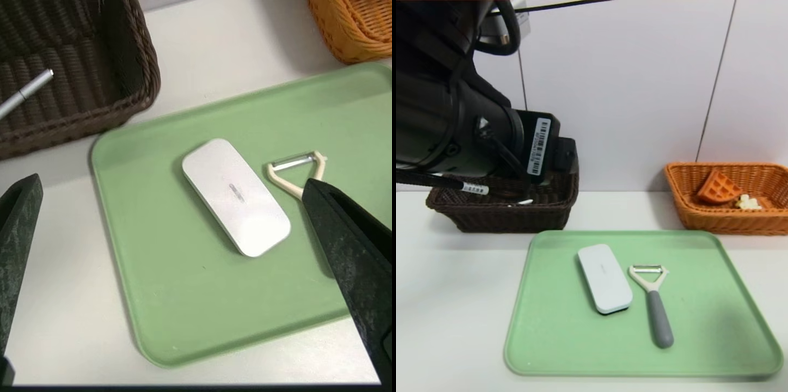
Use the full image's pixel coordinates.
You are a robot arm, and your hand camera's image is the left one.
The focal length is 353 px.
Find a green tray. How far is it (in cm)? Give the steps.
Position in the image: (177, 305)
Edge pixels: (256, 91), (322, 324)
Size in the image = √((322 − 256)² + (324 − 91)²) = 242 px
Real size ≈ 27.4 cm
Depth = focal length × real size / size in the image = 353 × 27.4 / 242 = 40.0 cm
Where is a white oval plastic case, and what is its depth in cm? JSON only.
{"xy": [236, 196], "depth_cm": 36.7}
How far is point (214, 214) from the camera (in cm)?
37.0
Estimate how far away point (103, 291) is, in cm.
38.1
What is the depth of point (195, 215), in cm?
39.6
